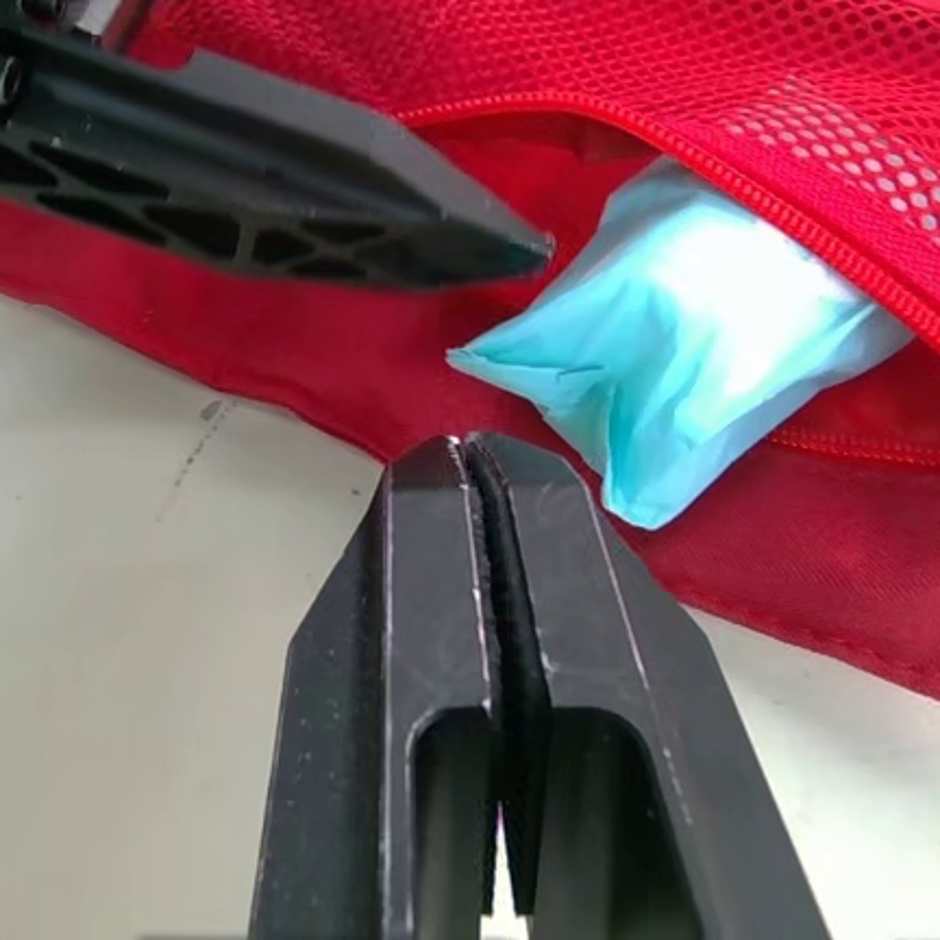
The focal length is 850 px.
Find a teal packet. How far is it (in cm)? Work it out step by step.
Pixel: (697, 334)
Opposite edges: (574, 448), (791, 239)
Size in the image = √((791 − 574)² + (448 − 239)²) = 301 px
Actual size ≈ 4.3 cm
Distance = focal length × actual size ÷ size in the image = 850 × 4.3 ÷ 301 = 12.1 cm
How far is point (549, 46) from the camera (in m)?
0.162
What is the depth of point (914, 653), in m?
0.116
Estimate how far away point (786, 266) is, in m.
0.119
